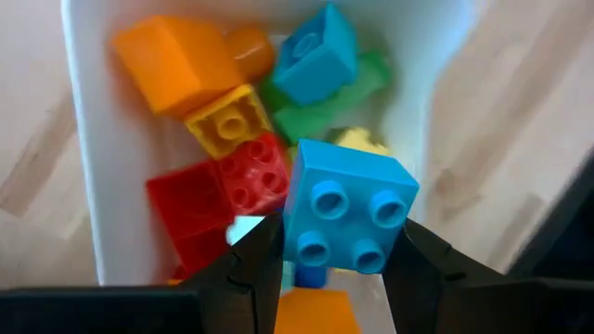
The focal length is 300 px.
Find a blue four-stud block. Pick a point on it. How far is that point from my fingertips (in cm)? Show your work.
Where the fingertips would meet: pixel (327, 222), depth ~ 11.0 cm
Blue four-stud block: pixel (348, 209), depth ~ 8.3 cm
Ahead = object depth - fingertip depth = 8.3 - 11.0 = -2.7 cm
Right of the fingertips ~ 0.3 cm
Down from the fingertips ~ -0.8 cm
Total distance = sqrt(ahead**2 + right**2 + down**2) = sqrt((-2.7)**2 + 0.3**2 + (-0.8)**2) = 2.8 cm
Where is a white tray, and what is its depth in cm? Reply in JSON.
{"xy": [108, 195], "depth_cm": 10.5}
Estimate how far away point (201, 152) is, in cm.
17.9
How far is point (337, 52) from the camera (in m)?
0.119
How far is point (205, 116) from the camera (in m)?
0.131
